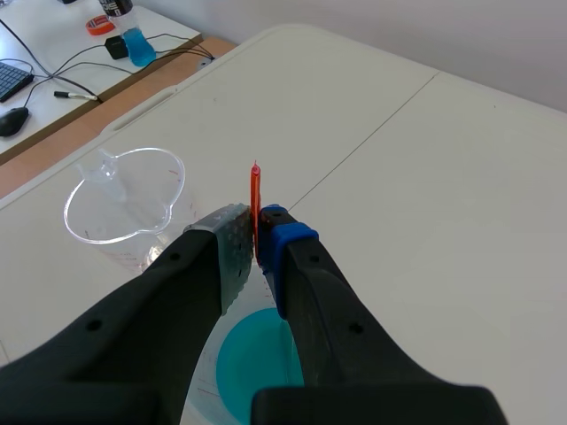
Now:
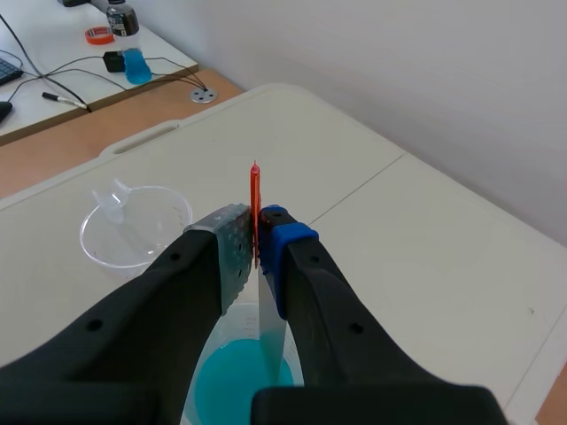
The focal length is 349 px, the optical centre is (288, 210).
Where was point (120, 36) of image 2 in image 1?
[114, 17]
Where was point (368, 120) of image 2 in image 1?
[390, 52]
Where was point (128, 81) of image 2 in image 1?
[134, 65]
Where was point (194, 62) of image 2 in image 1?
[197, 32]
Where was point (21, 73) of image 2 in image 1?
[32, 76]
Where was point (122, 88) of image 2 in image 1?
[129, 73]
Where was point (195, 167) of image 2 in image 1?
[198, 130]
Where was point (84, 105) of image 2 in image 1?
[94, 97]
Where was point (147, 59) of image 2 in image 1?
[149, 38]
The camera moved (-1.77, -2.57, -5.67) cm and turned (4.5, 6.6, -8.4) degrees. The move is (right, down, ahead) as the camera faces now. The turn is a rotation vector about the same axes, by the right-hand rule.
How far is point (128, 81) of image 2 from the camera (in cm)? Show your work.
Same point in image 1: (134, 65)
Lens distortion: small
With the camera's turn undone = (134, 65) rotated by (-4.5, -6.6, 8.4) degrees = (111, 65)
Shift in x = 111 - 128 = -17 px
Pixels from centre = 111 - 288 = -177 px
Depth = (focal length × move right - pixels from centre × move ahead) / shift = (349 × (-1.77) - (-177) × (-5.67)) / (-17) = (-617.73 - 1003.59) / (-17) = -1621.32 / (-17) = 95.4 cm
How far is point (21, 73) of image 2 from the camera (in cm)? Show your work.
Same point in image 1: (32, 76)
Lens distortion: small
With the camera's turn undone = (32, 76) rotated by (-4.5, -6.6, 8.4) degrees = (-3, 55)
Shift in x = -3 - 21 = -24 px
Pixels from centre = -3 - 288 = -291 px
Depth = (focal length × move right - pixels from centre × move ahead) / shift = (349 × (-1.77) - (-291) × (-5.67)) / (-24) = (-617.73 - 1649.97) / (-24) = -2267.7 / (-24) = 94.5 cm
